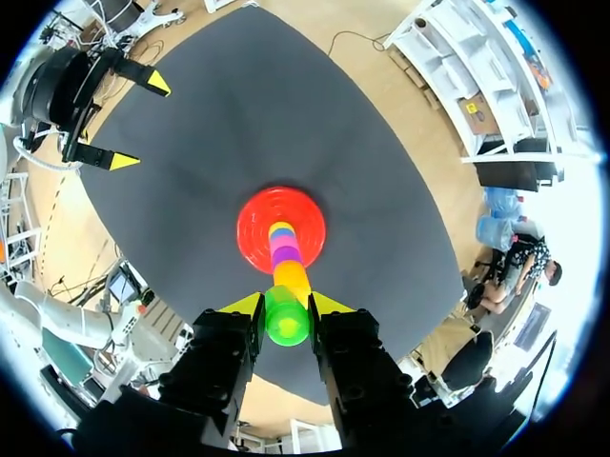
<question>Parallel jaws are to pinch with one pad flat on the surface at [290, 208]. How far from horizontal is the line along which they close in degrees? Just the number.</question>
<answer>88</answer>
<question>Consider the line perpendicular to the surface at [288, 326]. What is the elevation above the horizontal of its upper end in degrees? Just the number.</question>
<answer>86</answer>
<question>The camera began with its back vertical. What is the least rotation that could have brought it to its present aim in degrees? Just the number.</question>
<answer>76</answer>
